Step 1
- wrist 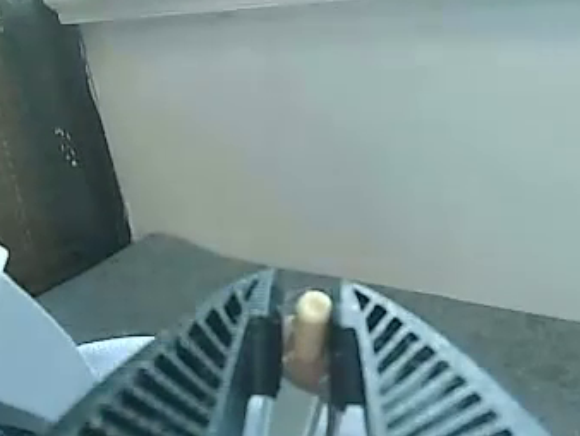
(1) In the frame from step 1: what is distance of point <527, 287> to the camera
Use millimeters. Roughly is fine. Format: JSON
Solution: {"estimate_mm": 558}
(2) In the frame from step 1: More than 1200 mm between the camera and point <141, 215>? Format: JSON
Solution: {"estimate": false}
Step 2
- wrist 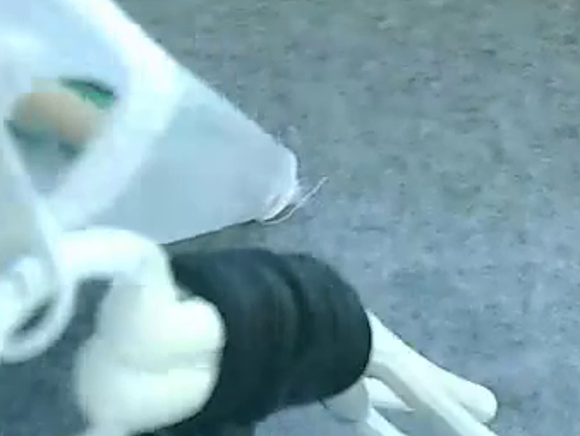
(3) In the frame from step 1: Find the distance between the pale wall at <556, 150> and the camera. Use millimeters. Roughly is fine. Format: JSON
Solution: {"estimate_mm": 496}
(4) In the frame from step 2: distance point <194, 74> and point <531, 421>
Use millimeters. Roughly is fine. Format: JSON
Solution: {"estimate_mm": 178}
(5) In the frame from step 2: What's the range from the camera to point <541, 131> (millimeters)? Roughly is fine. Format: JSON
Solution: {"estimate_mm": 309}
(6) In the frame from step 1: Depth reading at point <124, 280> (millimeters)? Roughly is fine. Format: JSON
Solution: {"estimate_mm": 763}
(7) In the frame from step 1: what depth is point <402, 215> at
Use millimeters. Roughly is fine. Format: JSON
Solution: {"estimate_mm": 602}
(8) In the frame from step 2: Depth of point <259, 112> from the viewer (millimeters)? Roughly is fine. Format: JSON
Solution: {"estimate_mm": 299}
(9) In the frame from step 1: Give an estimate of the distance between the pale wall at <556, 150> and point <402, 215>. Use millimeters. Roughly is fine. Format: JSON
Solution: {"estimate_mm": 144}
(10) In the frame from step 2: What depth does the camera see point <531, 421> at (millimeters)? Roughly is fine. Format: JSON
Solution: {"estimate_mm": 235}
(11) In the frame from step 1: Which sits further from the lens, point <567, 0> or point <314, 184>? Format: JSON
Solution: {"estimate": "point <314, 184>"}
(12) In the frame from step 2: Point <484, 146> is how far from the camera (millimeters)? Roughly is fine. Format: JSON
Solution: {"estimate_mm": 300}
